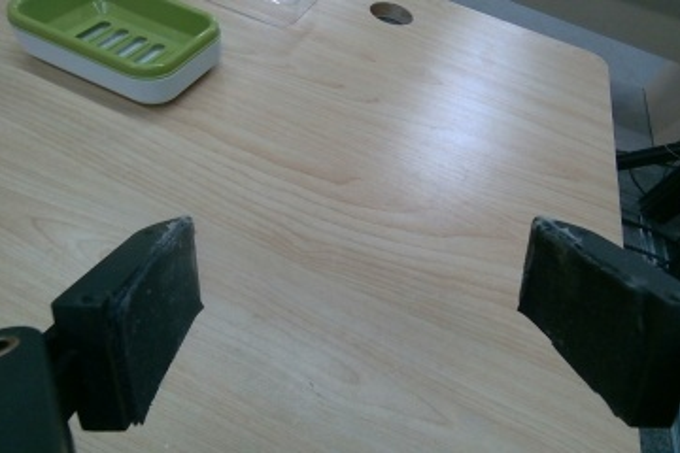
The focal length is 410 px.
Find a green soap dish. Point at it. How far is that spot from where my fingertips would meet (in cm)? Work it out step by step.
Where the fingertips would meet: pixel (369, 250), depth ≈ 11.2 cm
Green soap dish: pixel (138, 46), depth ≈ 32.5 cm
Forward = object depth - fingertip depth = 32.5 - 11.2 = 21.3 cm
Right of the fingertips ≈ -16.7 cm
Down from the fingertips ≈ -15.0 cm
Total distance = √(forward² + right² + down²) = √(21.3² + (-16.7)² + (-15.0)²) = 30.9 cm
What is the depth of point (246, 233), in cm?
24.6
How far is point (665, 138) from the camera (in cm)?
139.6
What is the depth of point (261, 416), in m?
0.188
